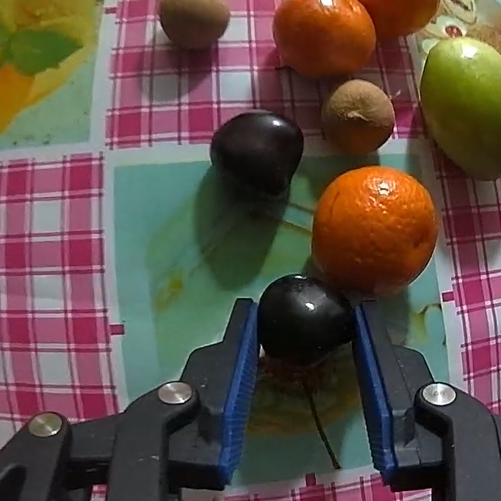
Question: camera to the kiwi at column 357, row 116 distance pls
Answer in a sentence.
Answer: The camera is 13.5 centimetres from the kiwi at column 357, row 116.

Question: At what distance from the camera does the small dark round fruit at column 307, row 319 appear? Answer in a sentence.
Answer: It's 11.0 centimetres away.

Question: Check whether the width of the kiwi at column 357, row 116 is under 6 centimetres. Yes or no?
Answer: yes

